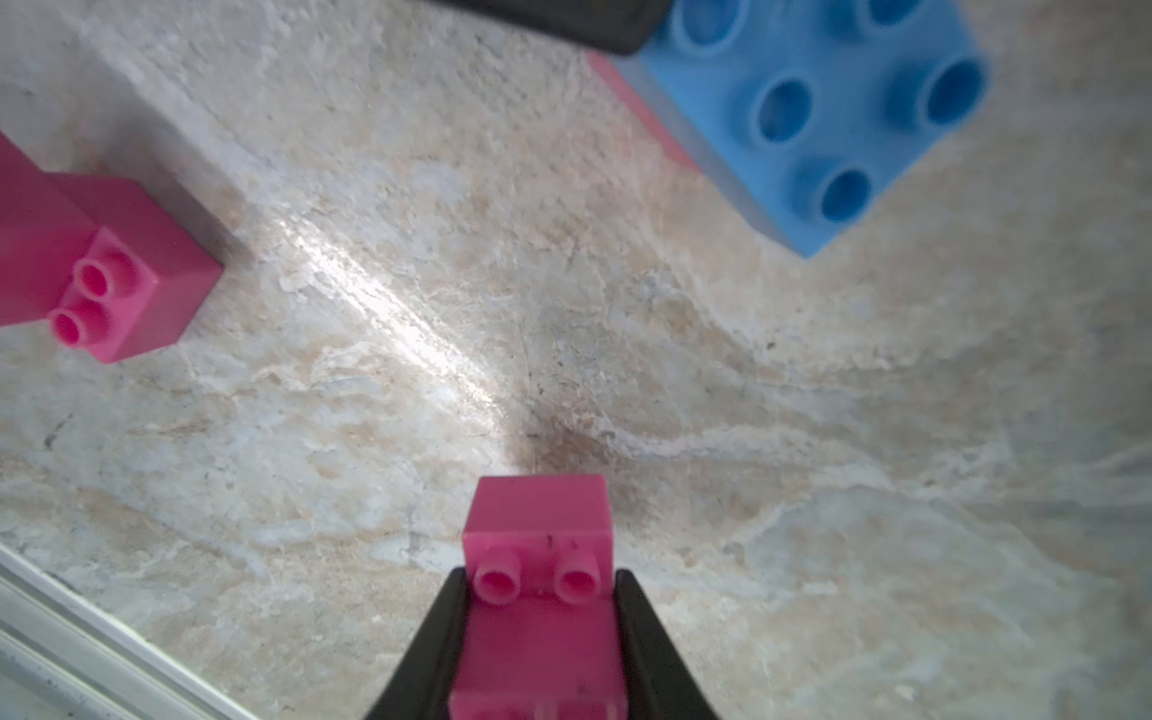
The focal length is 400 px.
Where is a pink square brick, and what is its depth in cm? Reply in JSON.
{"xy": [537, 528], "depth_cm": 8.5}
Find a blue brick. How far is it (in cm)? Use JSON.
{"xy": [806, 96], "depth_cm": 5.5}
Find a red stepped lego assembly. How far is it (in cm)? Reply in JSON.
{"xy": [105, 271], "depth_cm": 9.2}
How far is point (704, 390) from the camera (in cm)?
11.3
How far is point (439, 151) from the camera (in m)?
0.10
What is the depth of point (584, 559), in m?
0.08
